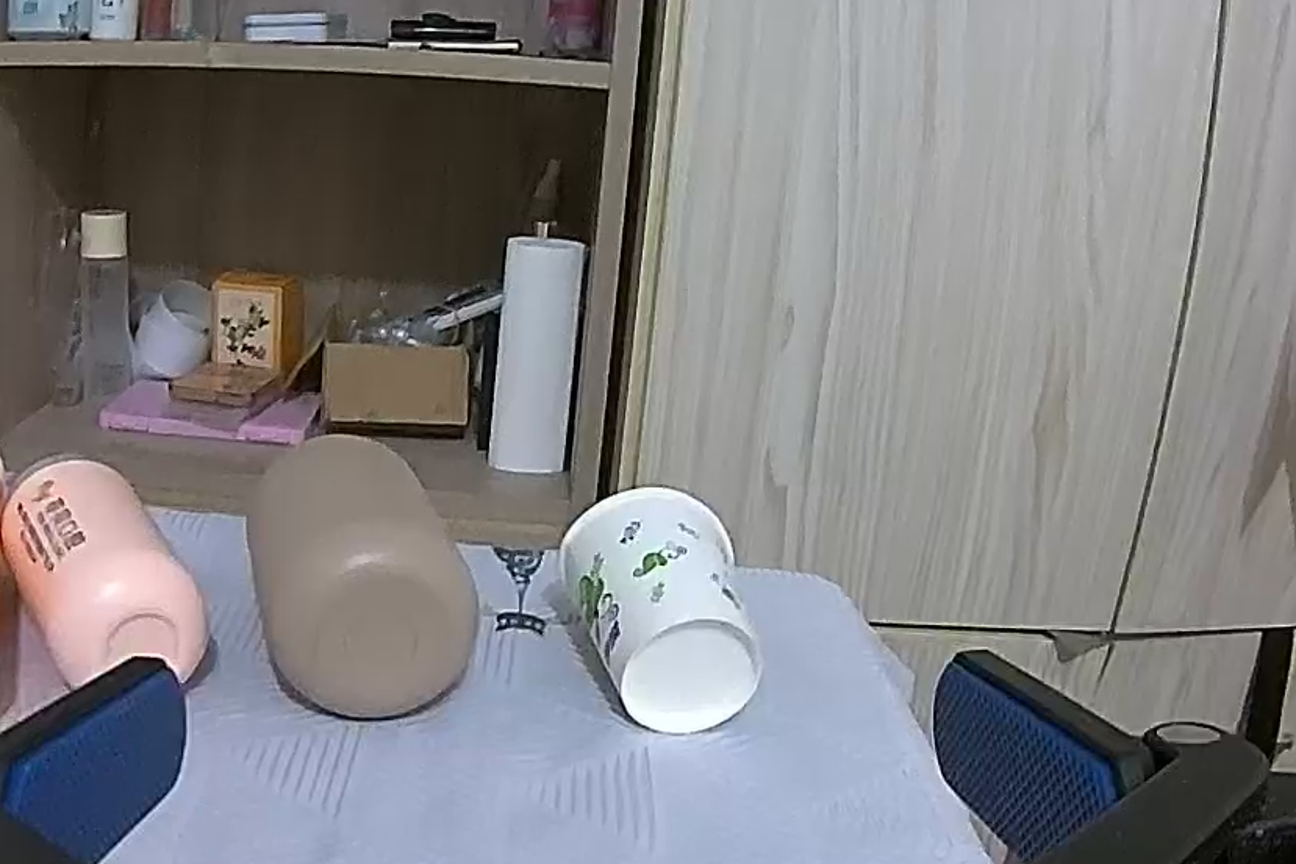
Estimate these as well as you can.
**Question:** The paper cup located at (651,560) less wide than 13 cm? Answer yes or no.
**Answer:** Yes.

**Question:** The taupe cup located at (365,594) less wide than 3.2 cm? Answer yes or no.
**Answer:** No.

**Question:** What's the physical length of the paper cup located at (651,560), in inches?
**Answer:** Roughly 3.9 in.

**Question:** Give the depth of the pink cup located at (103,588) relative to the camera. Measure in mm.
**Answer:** Roughly 370 mm.

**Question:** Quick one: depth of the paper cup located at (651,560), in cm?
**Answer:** Roughly 43.0 cm.

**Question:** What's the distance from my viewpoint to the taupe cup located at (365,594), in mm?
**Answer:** Roughly 383 mm.

